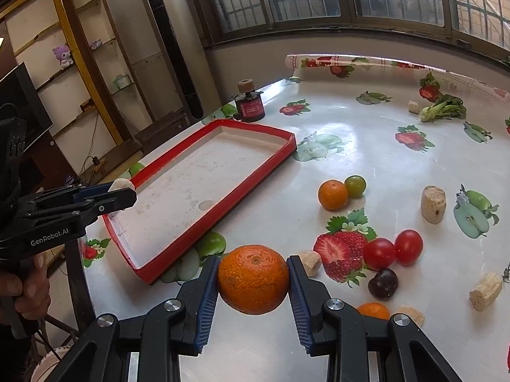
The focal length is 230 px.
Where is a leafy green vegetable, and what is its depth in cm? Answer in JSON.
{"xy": [439, 109], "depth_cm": 32.4}
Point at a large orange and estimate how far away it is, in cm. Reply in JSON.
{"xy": [252, 276], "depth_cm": 9.9}
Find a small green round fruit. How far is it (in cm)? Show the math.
Position in the image: (354, 183)
Edges: (352, 175), (360, 197)
Apparent size = sqrt((360 - 352)**2 + (197 - 175)**2) = 23 px
Physical size ~ 2.7 cm
Distance from the camera = focal length * physical size / apparent size = 230 * 2.7 / 23 = 27.0 cm
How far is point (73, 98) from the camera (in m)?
1.400
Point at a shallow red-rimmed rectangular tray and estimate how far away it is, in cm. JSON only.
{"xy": [190, 187], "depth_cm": 35.9}
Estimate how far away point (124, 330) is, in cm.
6.2
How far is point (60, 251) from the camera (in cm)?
138.9
